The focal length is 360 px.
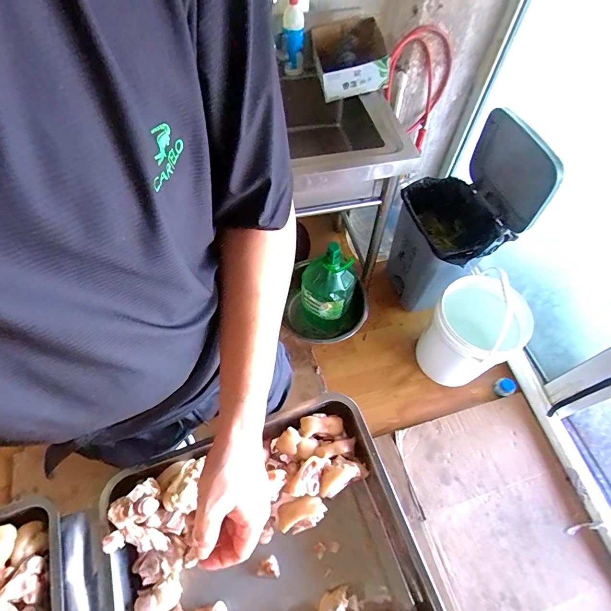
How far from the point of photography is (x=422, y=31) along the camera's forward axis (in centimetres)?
127.8

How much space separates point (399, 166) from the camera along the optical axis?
1049 mm

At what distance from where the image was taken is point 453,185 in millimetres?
1467

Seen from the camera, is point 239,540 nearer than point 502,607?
Yes

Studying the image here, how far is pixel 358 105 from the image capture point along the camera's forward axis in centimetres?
118.9

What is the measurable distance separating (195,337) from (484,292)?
4.200 feet

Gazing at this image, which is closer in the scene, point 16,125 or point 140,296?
point 16,125

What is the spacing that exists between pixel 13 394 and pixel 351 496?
46.6cm

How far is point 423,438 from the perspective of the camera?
1.386m

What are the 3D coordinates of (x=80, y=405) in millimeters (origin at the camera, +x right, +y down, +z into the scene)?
(-176, 78, 283)

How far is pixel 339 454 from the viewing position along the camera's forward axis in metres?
0.541

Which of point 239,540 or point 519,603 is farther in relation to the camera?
point 519,603

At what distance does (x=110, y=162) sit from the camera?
0.622 feet

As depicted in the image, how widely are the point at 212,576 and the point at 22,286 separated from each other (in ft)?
1.782

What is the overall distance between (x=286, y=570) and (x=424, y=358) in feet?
3.488

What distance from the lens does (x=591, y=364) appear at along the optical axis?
121.6 cm

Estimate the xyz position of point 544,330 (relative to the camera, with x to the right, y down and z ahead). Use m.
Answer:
(0.914, 0.096, 1.381)

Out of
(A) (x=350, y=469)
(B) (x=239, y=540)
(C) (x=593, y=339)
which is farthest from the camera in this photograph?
(C) (x=593, y=339)

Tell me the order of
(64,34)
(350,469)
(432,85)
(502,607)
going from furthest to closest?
(432,85)
(502,607)
(350,469)
(64,34)

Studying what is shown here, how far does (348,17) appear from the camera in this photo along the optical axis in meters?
1.134

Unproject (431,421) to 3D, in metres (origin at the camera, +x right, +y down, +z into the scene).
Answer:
(0.488, 0.449, 1.402)

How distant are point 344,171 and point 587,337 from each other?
100.5 cm

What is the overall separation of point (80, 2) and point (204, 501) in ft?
1.218
